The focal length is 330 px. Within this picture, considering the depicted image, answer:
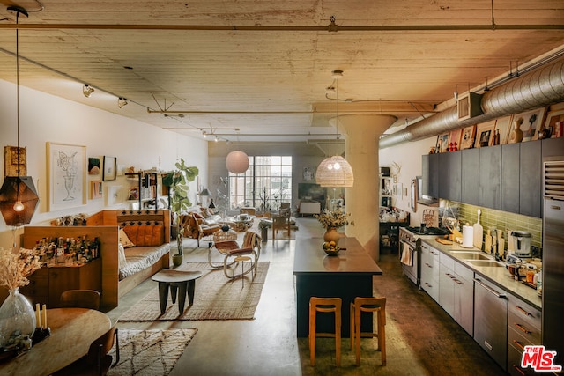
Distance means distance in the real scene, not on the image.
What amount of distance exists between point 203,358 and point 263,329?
36.5 inches

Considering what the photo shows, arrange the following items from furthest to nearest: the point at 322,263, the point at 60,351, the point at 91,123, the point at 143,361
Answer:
the point at 91,123
the point at 322,263
the point at 143,361
the point at 60,351

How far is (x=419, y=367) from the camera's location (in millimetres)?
3512

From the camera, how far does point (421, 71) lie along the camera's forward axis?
4168mm

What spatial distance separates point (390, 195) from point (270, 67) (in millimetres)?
7865

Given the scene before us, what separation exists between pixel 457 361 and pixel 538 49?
3.46 m

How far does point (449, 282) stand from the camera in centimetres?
455

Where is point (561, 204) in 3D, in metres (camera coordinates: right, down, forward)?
(2.12, 0.13, 2.46)

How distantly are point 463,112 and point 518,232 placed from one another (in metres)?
1.70

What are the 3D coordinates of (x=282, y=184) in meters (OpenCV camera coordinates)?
(0.02, -0.16, 14.95)

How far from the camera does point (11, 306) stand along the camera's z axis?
265cm

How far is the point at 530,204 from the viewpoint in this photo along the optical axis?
3445 millimetres

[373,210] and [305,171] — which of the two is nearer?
[373,210]

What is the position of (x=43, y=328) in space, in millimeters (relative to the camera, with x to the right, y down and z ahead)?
(-2083, 1232, 2844)

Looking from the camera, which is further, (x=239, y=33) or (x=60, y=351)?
(x=239, y=33)

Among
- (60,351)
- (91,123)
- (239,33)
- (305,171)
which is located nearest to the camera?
(60,351)

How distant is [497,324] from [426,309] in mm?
1626

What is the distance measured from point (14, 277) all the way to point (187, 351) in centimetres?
199

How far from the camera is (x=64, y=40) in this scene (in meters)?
3.25

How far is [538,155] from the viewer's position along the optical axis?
131 inches

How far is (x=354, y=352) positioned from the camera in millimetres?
3828

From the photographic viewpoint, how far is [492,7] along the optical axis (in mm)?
2527

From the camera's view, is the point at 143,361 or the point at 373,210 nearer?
the point at 143,361
